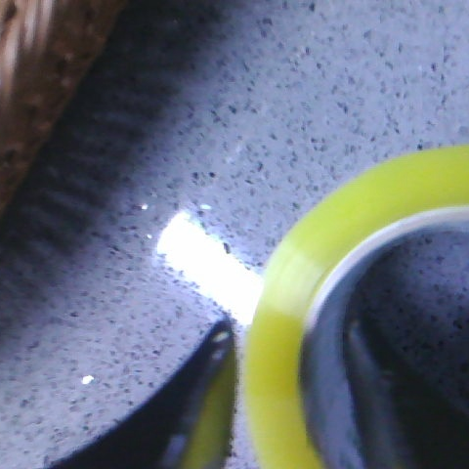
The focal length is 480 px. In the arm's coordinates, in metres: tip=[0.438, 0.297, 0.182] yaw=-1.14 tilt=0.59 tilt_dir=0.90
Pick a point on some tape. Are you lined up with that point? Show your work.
Tape: at (439, 172)
Going straight down, the gripper lands at: (298, 350)
Error right in the image ≈ 0.038 m
Error up in the image ≈ 0.045 m
Image right, in the arm's axes = (cos(yaw), sin(yaw)) = (cos(-1.14), sin(-1.14)) = (0.418, -0.909)
Image up, in the arm's axes = (-sin(yaw), cos(yaw)) = (0.909, 0.418)
Move = error right · image right + error up · image up = 0.038 · (0.418, -0.909) + 0.045 · (0.909, 0.418) = (0.057, -0.016) m
New position = tip + move = (0.438, 0.297) + (0.057, -0.016) = (0.495, 0.281) m
Length of the move = √(0.057² + (-0.016)²) = 0.059 m
Lined up (within 0.02 m)? 0.059 ≥ 0.02, so no
